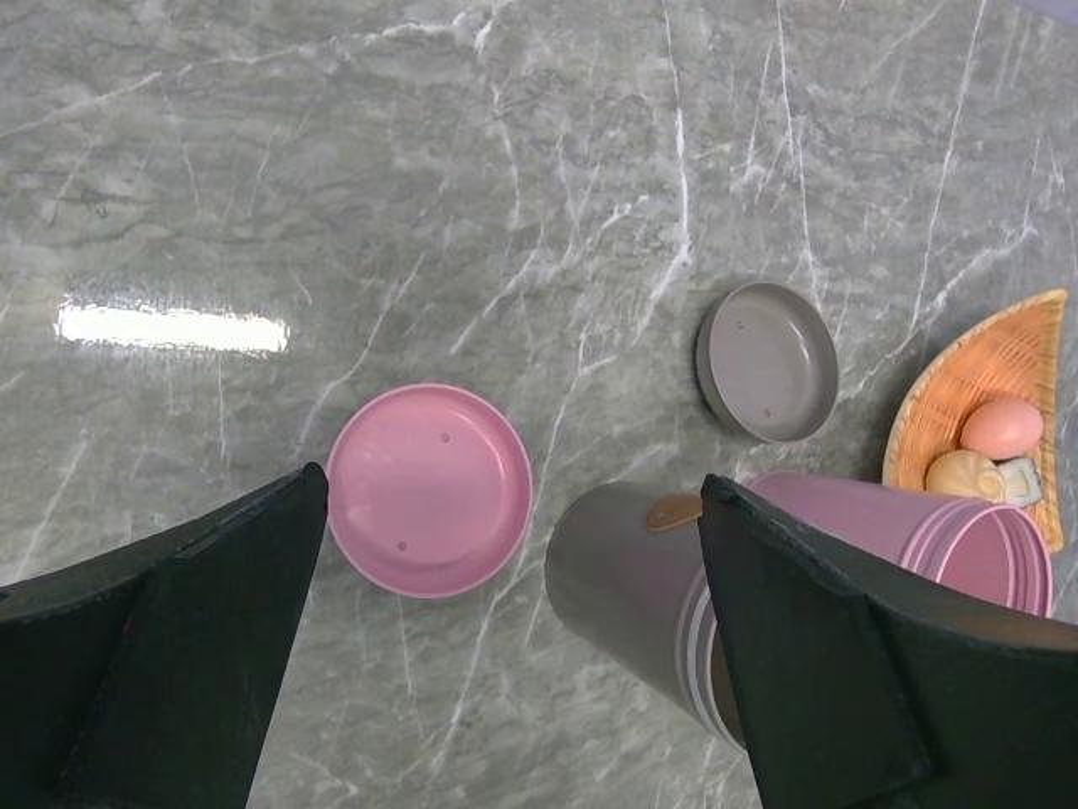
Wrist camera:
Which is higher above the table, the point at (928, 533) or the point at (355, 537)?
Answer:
the point at (928, 533)
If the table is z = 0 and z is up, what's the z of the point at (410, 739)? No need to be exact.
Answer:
0 inches
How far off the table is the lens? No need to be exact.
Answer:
14 inches
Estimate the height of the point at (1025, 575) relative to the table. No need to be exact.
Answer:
6 inches
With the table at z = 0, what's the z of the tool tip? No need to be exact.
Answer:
9 inches
